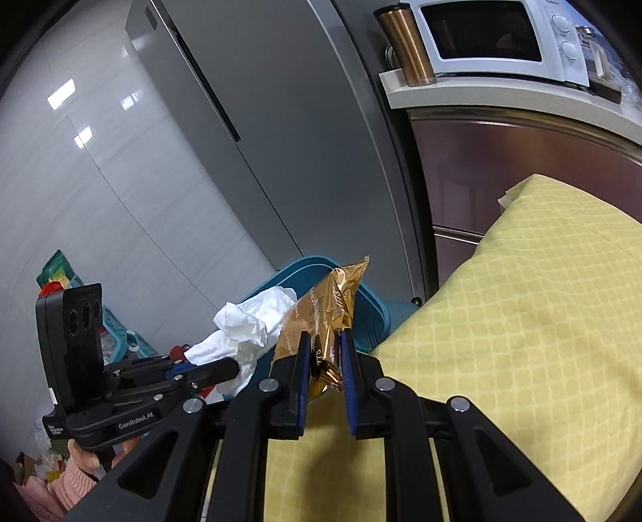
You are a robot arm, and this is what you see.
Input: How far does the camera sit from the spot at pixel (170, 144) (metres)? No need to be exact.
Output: 0.86 metres.
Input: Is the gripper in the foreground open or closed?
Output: Partly open, around a foil wrapper
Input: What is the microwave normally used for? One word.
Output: Heating
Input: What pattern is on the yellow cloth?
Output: The yellow cloth has a grid of small squares.
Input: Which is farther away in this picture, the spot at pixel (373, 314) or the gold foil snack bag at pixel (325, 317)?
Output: The spot at pixel (373, 314).
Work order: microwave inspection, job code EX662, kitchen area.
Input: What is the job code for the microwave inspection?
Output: EX662
